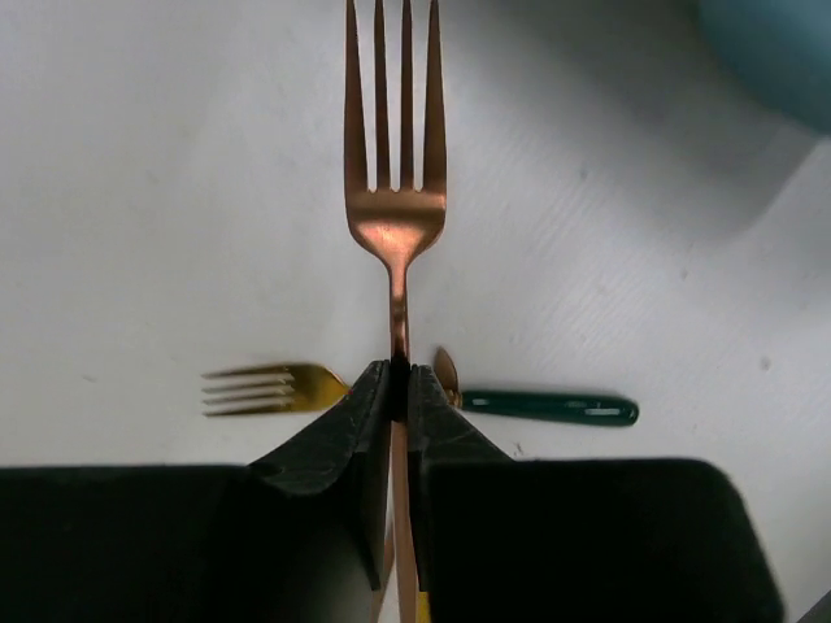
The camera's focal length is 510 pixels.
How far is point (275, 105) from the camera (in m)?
0.203
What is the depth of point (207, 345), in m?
0.225
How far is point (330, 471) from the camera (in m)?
0.072
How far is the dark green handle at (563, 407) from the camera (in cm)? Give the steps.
True span ≈ 8.2 cm
Edge pixels: (463, 399), (638, 414)
Apparent span = √((638 − 463)² + (414 − 399)²) = 176 px
Distance = focal length × true span / apparent span = 510 × 8.2 / 176 = 23.8 cm
